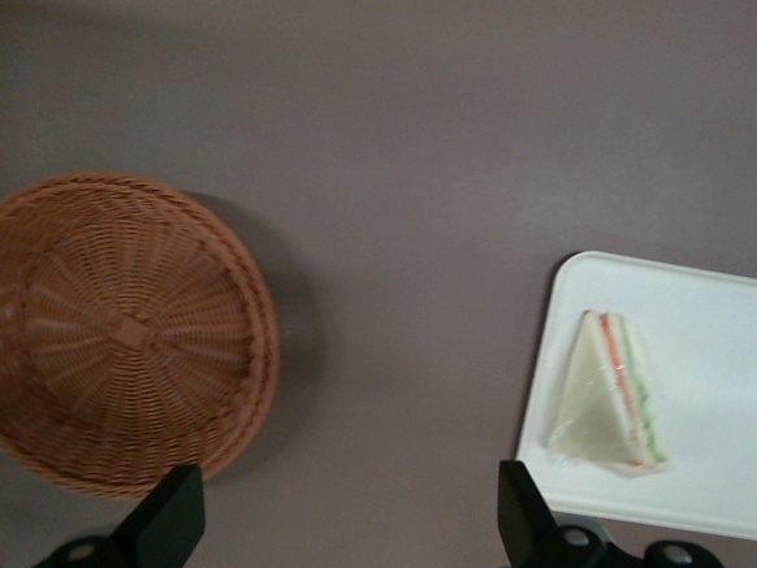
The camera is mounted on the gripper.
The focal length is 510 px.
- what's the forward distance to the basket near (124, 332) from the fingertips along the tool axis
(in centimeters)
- 31.4 centimeters
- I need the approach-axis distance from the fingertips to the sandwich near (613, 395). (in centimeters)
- 32.7 centimeters
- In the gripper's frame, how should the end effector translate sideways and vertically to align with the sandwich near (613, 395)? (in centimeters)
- 20.8 centimeters right and 10.0 centimeters down
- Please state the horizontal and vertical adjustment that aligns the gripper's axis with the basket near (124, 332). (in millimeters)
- 267 millimeters left and 31 millimeters down
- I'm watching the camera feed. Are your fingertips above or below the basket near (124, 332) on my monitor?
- below
